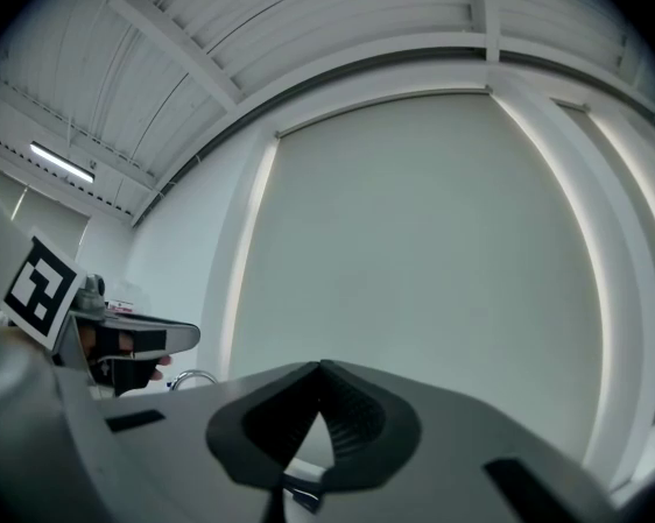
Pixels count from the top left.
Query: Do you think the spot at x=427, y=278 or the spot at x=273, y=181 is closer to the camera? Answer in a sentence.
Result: Checking the spot at x=427, y=278 against the spot at x=273, y=181, the one with less depth is the spot at x=427, y=278.
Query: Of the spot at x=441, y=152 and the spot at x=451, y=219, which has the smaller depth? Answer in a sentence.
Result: Between the spot at x=441, y=152 and the spot at x=451, y=219, the lens is nearest to the spot at x=451, y=219.
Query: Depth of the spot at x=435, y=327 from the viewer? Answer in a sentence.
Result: The spot at x=435, y=327 lies at roughly 16.7 inches from the camera.
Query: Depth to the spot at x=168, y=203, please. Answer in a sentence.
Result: The camera depth at the spot at x=168, y=203 is 56.4 inches.
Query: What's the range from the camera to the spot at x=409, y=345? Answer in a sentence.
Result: The spot at x=409, y=345 appears at a camera distance of 17.1 inches.
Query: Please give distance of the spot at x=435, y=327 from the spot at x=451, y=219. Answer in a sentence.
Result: In the real scene, the spot at x=435, y=327 and the spot at x=451, y=219 are separated by 13.6 inches, point to point.
